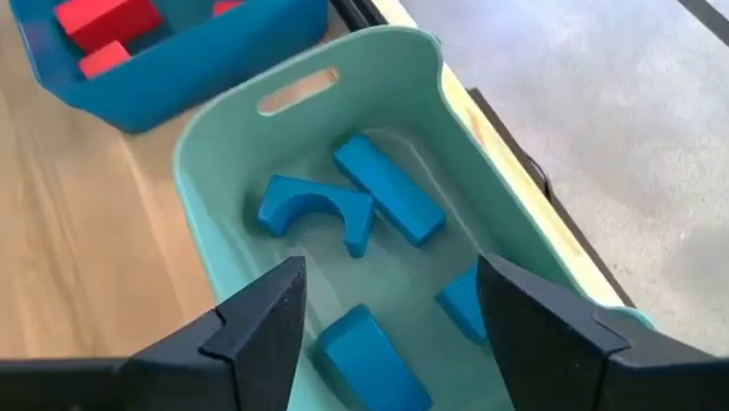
the teal bin at 311,161 camera range (inches):
10.7
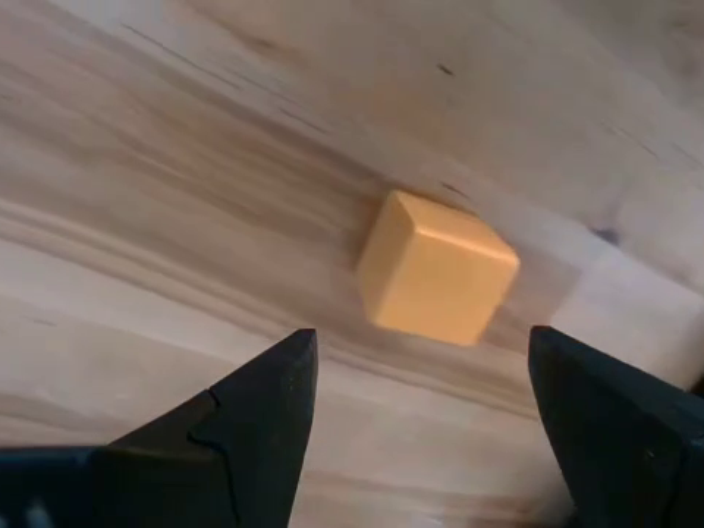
the table at 125,191 camera range (inches):
5.2
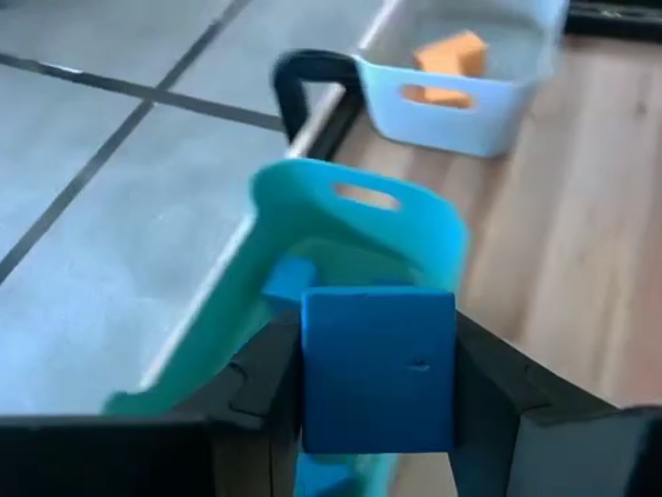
point 382,332 camera range (inches):
3.3
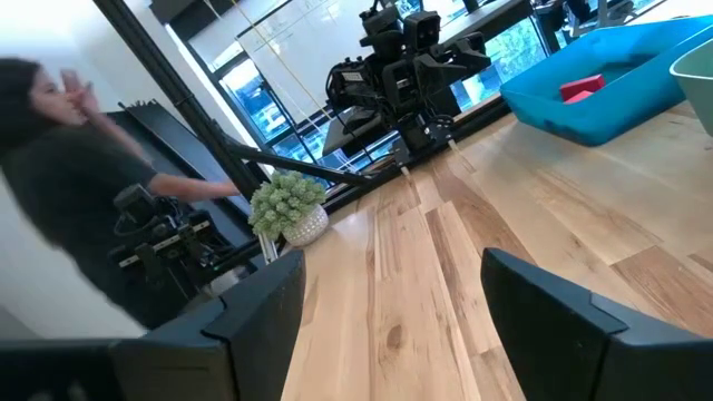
point 406,264 camera range (inches):
18.2
